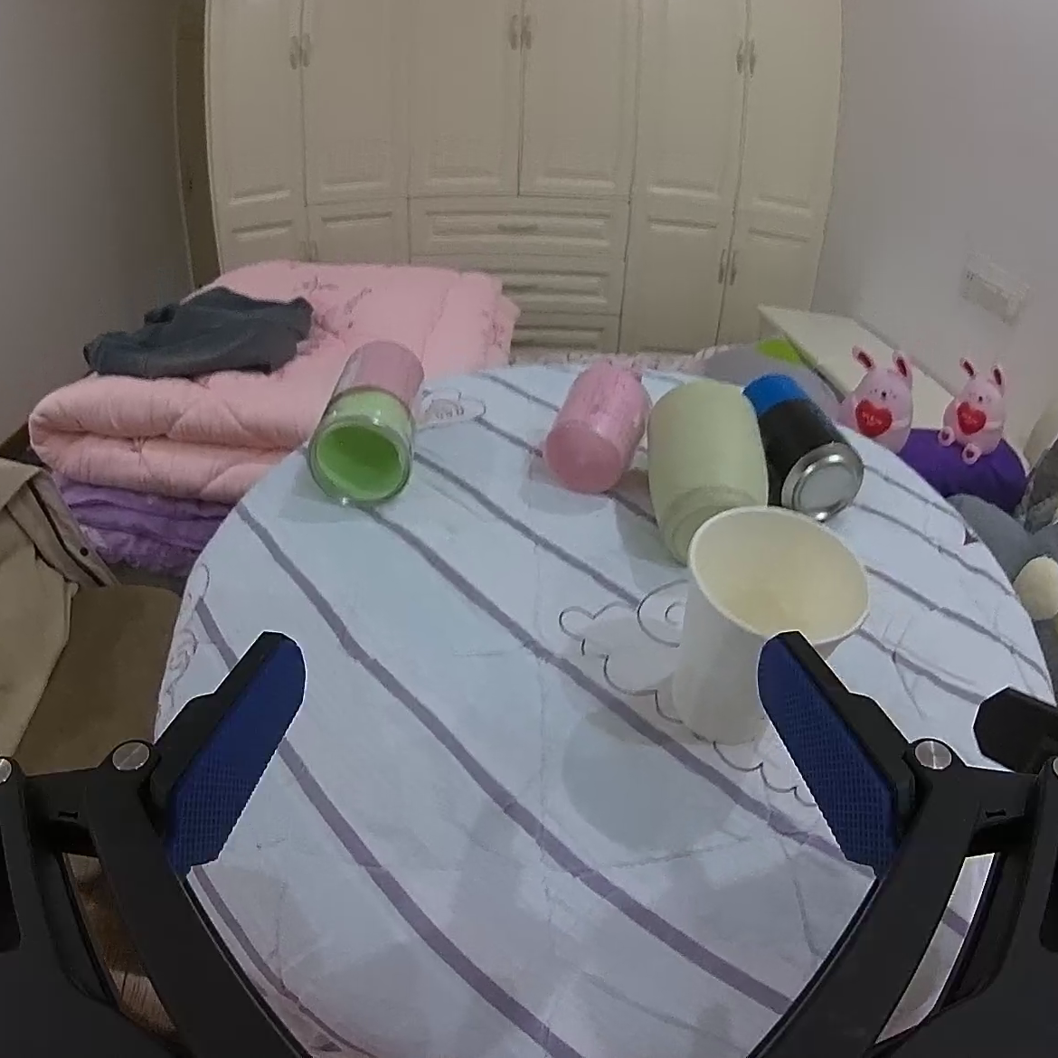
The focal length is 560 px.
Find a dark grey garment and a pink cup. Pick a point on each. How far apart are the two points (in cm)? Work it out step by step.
Dark grey garment: pixel (225, 329), depth ≈ 94.5 cm
Pink cup: pixel (602, 419), depth ≈ 35.7 cm
Gap in the image plane ≈ 68.2 cm
Depth gap = 94.5 - 35.7 = 58.8 cm
Straight-line distance = √(gap in the image plane² + depth gap²) = √(68.2² + 58.8²) = 90.0 cm
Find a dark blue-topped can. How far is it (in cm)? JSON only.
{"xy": [813, 467], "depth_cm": 33.1}
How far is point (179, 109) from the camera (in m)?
2.477
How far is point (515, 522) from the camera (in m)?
0.353
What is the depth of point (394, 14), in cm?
143.4
